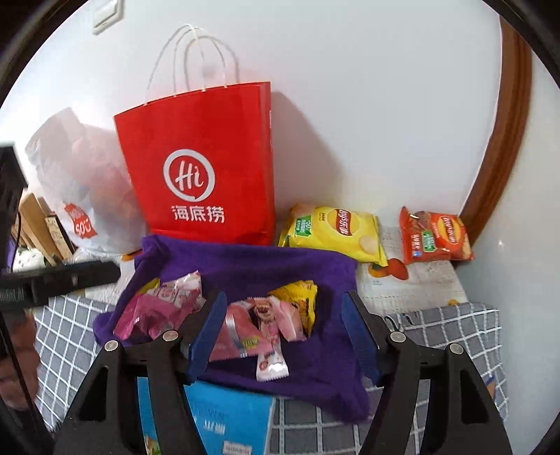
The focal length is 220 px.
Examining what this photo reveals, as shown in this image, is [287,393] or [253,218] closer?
[287,393]

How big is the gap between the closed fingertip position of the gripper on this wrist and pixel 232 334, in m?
0.122

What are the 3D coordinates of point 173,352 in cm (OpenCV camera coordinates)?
(-4.1, 4.3, 6.5)

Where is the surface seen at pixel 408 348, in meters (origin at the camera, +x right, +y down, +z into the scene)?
(0.048, 0.042, 0.065)

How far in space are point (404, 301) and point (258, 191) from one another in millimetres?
285

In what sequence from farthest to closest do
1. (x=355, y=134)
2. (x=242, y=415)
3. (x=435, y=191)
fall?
1. (x=435, y=191)
2. (x=355, y=134)
3. (x=242, y=415)

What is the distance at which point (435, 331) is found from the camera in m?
0.250

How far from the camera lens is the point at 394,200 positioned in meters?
0.407

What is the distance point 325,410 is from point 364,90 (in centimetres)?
44.9

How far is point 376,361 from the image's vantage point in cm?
6.5

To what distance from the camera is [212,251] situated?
0.346 m

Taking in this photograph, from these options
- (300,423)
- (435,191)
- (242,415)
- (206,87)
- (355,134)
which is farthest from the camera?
(435,191)

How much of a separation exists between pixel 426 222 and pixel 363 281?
7.76 inches

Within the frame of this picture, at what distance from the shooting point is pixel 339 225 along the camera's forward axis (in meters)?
0.371

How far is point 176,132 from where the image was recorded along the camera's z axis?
230 millimetres

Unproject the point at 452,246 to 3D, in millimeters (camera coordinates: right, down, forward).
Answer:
(348, 16, 348)

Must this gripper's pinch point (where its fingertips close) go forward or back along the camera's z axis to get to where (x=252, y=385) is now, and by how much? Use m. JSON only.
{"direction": "forward", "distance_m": 0.059}

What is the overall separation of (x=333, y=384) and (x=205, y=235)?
0.952 ft

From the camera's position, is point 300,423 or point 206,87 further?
point 206,87

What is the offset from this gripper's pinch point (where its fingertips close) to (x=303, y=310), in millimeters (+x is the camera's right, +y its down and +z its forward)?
(22, 53, 126)

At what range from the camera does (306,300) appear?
250mm

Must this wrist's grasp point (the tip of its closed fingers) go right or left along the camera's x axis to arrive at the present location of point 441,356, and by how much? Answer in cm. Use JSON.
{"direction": "right", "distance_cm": 6.2}

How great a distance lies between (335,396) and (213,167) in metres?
0.312

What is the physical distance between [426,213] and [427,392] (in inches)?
13.84

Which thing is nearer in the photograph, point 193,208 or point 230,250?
point 193,208

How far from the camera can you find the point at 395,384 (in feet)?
0.163

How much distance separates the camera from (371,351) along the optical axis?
7.1cm
